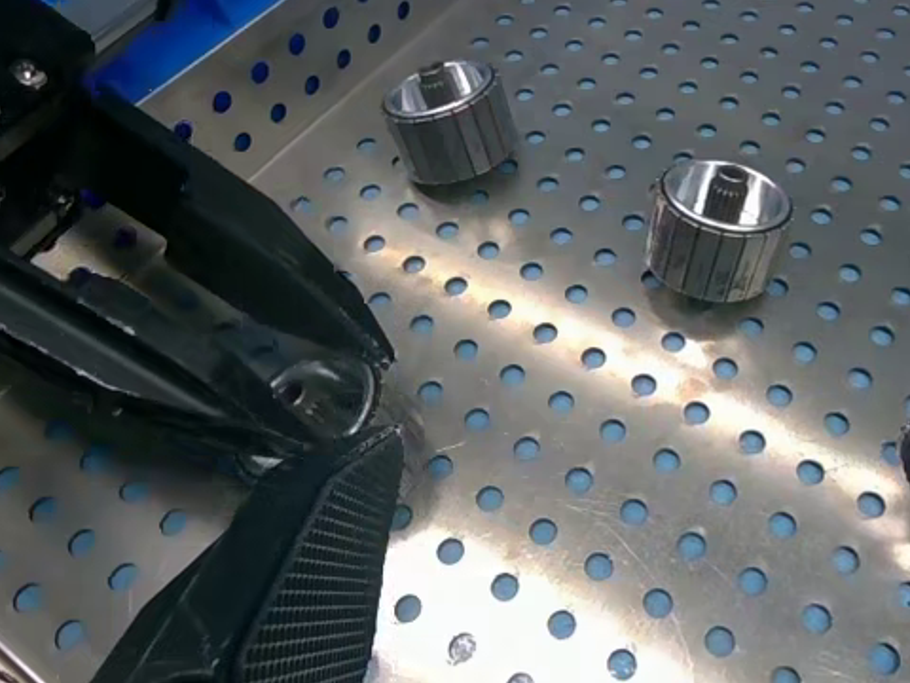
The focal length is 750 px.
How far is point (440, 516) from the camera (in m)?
0.18
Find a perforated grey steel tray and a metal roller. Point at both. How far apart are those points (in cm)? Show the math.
Perforated grey steel tray: pixel (662, 606), depth ~ 16.8 cm
Metal roller: pixel (717, 232), depth ~ 18.7 cm
Difference in the image plane ~ 8.9 cm
Depth difference = 18.7 - 16.8 = 1.9 cm
Total distance = sqrt(difference in the image plane**2 + depth difference**2) = sqrt(8.9**2 + 1.9**2) = 9.1 cm
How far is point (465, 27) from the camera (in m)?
0.28
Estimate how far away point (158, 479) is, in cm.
18.5
